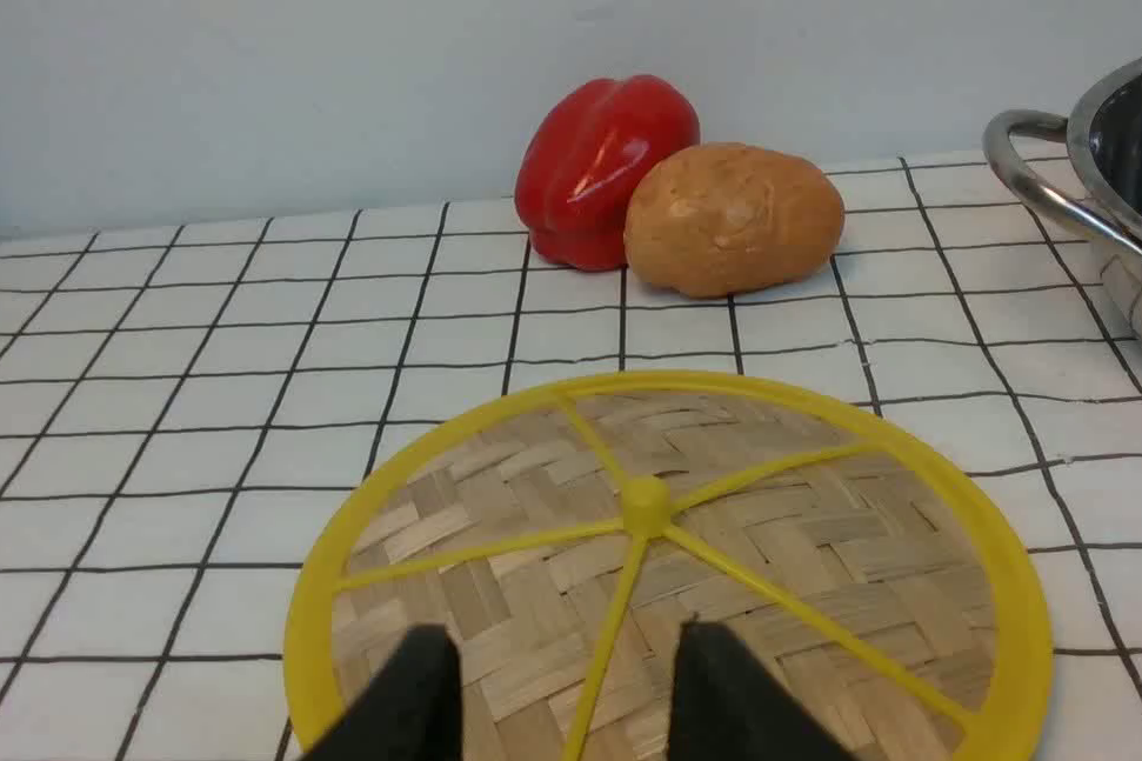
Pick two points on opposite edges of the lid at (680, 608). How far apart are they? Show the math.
Actual span ≈ 21.5 cm
Opposite edges: (289, 608), (1047, 608)
Span in pixels = 1047 − 289 = 758 px
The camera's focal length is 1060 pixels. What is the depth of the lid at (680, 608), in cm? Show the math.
Distance from the camera = focal length × actual span ÷ span in pixels = 1060 × 21.5 ÷ 758 = 30.1 cm
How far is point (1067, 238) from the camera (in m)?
0.47
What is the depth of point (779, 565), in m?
0.29
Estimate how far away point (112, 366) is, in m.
0.46
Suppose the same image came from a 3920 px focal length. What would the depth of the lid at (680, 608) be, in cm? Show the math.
Distance from the camera = focal length × actual span ÷ span in pixels = 3920 × 21.5 ÷ 758 = 111.2 cm
